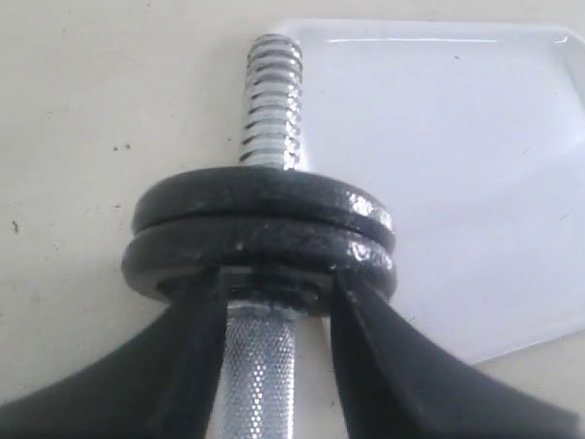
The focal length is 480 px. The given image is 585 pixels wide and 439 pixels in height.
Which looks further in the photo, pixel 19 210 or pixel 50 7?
pixel 50 7

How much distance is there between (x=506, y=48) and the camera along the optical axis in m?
0.322

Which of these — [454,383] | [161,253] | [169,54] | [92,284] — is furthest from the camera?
[169,54]

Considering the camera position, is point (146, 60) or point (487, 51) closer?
point (146, 60)

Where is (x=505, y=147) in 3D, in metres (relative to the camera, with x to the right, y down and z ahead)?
(0.129, -0.044, 0.288)

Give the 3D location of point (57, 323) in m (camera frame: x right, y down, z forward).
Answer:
(-0.090, 0.040, 0.188)

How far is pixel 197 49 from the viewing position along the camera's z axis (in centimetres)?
25.3

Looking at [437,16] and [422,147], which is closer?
[422,147]

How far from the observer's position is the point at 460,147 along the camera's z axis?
0.279 meters

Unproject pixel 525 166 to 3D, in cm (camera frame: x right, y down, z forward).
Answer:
(13.9, -3.2, 28.7)

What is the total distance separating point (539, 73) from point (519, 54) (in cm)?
1.8

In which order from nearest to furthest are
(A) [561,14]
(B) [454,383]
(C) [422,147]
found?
(B) [454,383] < (C) [422,147] < (A) [561,14]

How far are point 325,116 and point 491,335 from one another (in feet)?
0.460

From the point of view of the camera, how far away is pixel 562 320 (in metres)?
0.255

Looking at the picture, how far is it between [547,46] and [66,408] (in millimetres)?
373

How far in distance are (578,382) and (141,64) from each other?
271 mm

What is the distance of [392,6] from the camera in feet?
1.005

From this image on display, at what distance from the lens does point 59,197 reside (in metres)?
0.205

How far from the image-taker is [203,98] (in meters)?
0.242

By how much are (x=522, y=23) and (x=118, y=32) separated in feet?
0.895

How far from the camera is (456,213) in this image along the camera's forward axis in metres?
0.261

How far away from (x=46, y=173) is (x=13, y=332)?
0.067m

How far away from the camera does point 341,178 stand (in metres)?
0.247
